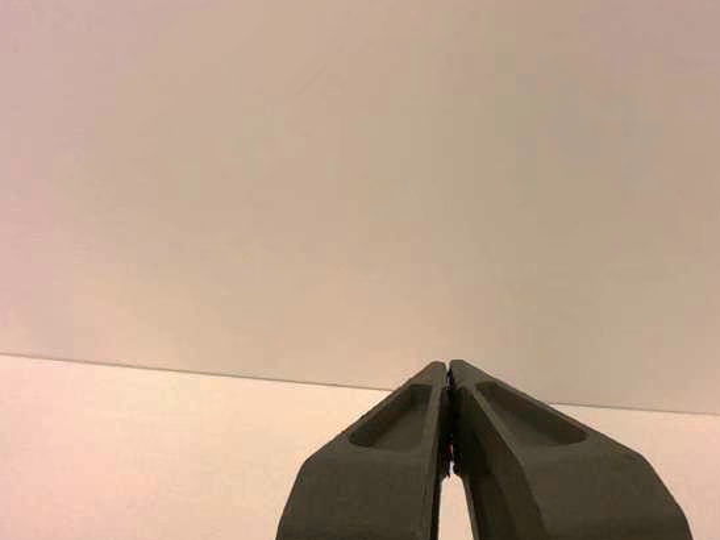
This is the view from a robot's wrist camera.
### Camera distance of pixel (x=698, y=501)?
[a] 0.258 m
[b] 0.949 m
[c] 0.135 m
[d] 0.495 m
[d]

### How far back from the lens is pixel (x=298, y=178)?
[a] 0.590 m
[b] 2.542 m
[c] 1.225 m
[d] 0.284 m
[a]

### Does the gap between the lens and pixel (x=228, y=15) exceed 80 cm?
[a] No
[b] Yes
[a]

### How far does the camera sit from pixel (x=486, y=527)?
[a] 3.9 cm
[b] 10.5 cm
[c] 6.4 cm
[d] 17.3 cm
[b]

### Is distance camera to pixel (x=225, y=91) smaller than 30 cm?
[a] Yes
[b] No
[b]

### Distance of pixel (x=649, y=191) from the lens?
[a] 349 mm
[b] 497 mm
[b]

